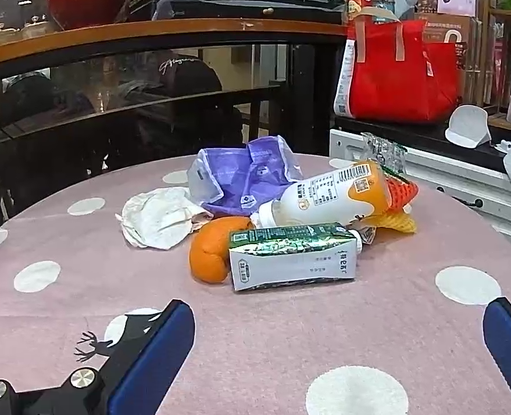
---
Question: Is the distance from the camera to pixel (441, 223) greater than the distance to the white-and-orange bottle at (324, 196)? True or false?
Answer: true

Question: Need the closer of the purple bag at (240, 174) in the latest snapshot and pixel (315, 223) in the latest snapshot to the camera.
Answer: pixel (315, 223) in the latest snapshot

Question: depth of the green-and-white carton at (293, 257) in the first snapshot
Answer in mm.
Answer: 325

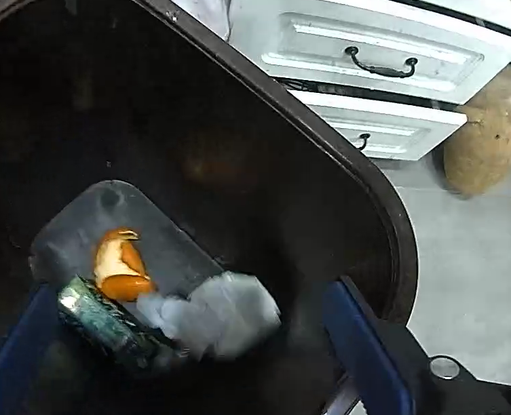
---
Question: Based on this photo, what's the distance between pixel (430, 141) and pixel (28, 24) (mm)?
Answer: 670

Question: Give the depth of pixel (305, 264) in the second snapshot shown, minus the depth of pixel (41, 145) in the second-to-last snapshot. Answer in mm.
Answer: -737

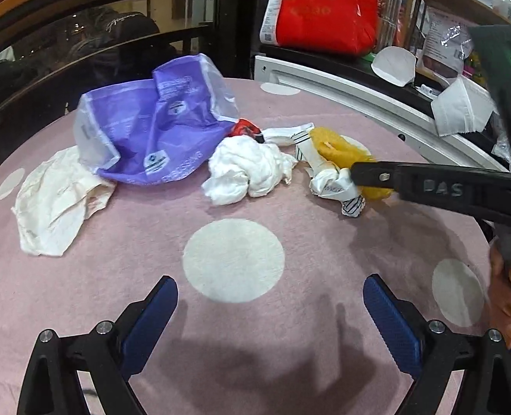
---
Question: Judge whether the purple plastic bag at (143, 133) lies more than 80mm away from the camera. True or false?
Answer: true

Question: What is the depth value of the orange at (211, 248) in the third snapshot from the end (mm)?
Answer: 351

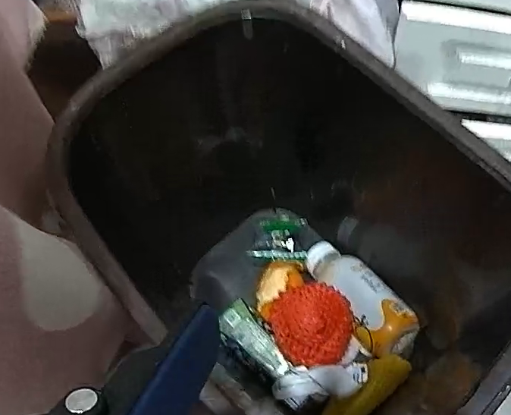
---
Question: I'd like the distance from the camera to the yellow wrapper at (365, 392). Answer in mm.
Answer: 396

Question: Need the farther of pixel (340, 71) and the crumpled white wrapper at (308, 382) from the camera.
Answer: crumpled white wrapper at (308, 382)

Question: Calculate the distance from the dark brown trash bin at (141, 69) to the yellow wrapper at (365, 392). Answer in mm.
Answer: 327

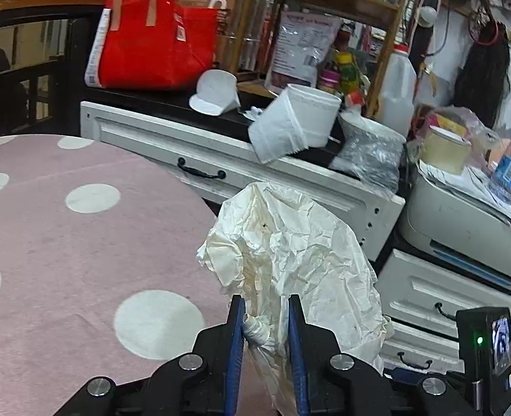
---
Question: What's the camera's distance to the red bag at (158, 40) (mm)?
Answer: 568

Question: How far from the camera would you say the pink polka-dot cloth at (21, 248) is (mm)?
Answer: 240

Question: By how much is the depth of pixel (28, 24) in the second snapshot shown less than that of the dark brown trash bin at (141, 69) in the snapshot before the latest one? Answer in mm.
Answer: 87

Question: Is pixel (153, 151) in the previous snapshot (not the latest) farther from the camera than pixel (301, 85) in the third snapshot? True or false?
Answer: false

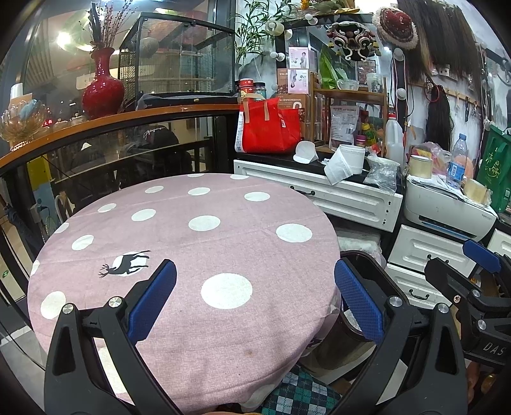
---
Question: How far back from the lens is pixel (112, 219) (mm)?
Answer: 432

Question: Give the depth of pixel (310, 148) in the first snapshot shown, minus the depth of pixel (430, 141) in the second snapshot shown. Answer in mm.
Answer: 778

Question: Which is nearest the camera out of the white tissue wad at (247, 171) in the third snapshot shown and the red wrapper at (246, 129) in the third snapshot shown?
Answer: white tissue wad

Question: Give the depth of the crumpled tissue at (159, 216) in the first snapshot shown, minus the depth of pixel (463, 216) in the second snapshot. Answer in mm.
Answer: -386

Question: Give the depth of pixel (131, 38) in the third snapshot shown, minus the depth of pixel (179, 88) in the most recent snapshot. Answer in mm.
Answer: 159

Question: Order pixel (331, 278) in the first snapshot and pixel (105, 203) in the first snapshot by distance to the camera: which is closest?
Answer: pixel (331, 278) in the first snapshot

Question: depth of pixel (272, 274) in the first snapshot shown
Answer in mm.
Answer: 329

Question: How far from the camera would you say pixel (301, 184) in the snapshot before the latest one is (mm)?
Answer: 558

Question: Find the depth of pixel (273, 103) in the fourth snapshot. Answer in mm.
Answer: 391

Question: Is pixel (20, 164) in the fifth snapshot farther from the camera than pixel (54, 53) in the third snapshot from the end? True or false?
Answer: false

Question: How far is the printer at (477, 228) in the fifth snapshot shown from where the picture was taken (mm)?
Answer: 438

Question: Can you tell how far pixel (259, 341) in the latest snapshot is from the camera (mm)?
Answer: 181

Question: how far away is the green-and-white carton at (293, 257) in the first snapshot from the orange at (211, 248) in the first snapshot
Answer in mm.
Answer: 84

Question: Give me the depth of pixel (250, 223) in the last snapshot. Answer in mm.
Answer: 421

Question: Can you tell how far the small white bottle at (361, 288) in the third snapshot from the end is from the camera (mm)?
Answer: 455

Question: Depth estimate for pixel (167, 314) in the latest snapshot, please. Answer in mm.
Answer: 207

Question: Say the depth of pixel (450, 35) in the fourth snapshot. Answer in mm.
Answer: 471

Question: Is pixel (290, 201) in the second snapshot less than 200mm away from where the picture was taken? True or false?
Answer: false

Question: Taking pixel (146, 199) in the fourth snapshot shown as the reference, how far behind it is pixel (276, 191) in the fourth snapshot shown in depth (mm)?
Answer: 132

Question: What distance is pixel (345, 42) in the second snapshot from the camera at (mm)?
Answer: 494

